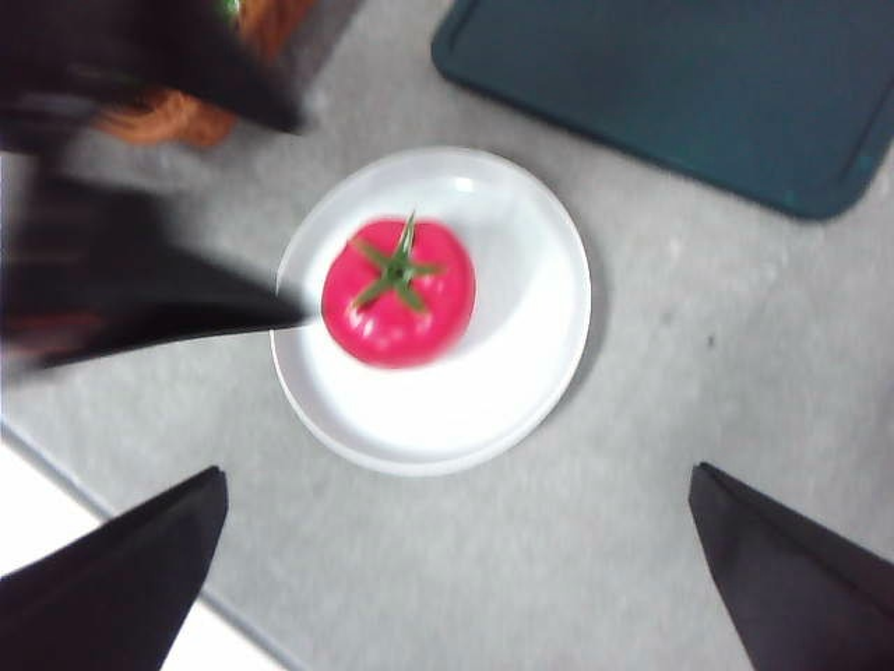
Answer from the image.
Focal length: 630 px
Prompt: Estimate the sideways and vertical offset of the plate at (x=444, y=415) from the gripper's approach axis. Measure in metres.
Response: To line the gripper up with the plate at (x=444, y=415) in its own frame, it should move 0.008 m to the left and 0.095 m down.

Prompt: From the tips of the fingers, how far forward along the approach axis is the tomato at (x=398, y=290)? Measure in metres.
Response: It's 0.196 m.

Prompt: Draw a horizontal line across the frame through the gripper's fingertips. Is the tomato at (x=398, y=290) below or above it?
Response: The tomato at (x=398, y=290) appears above the gripper's fingertips in the frame.

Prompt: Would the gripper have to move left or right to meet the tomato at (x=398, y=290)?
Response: Left.

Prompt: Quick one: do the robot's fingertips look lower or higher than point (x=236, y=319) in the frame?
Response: In the frame, the robot's fingertips appear lower than point (x=236, y=319).

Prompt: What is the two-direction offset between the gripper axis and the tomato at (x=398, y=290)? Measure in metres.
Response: Go 0.030 m to the left and 0.021 m down.

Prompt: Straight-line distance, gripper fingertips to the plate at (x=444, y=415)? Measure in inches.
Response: Around 8.8 in, I'd say.

